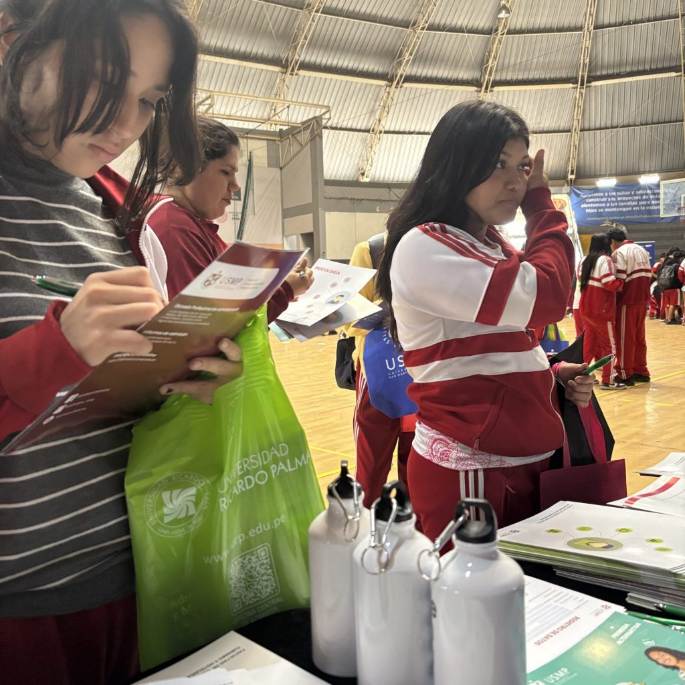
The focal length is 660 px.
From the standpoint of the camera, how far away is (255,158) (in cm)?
1549

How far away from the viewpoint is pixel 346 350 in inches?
108

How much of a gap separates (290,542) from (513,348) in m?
0.66

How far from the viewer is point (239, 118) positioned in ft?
47.2

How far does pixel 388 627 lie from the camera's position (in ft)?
1.88

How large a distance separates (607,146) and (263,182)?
975 centimetres

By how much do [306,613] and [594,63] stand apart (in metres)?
18.5

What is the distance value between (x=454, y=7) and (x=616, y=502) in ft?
52.0

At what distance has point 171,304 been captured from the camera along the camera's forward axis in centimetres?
60

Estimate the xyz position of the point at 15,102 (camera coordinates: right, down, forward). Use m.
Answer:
(-0.39, -0.28, 0.78)

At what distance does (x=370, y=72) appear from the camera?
15.8 metres

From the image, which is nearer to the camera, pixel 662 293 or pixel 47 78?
pixel 47 78

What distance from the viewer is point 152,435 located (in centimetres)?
78

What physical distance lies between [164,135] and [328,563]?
0.71 meters

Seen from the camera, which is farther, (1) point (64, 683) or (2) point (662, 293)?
(2) point (662, 293)

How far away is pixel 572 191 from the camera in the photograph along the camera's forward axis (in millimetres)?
18312

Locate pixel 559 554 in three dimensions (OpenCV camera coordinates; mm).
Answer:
(310, 302, 947)

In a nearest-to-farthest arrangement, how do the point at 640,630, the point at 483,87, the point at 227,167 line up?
the point at 640,630, the point at 227,167, the point at 483,87

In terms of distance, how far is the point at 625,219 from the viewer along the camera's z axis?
18.2m

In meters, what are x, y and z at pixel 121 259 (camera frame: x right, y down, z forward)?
(-0.31, -0.12, 0.94)

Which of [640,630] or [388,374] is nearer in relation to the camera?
[640,630]

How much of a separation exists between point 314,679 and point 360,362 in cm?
183

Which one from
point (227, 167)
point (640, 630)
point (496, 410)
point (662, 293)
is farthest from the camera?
point (662, 293)
